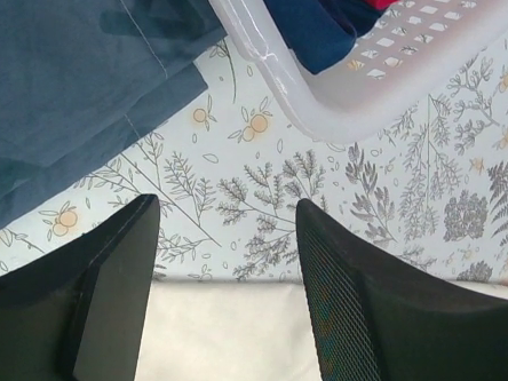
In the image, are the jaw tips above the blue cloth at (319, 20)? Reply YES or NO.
NO
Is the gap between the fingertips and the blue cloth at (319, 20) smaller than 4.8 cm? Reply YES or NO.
NO
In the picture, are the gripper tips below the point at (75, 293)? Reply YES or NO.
NO
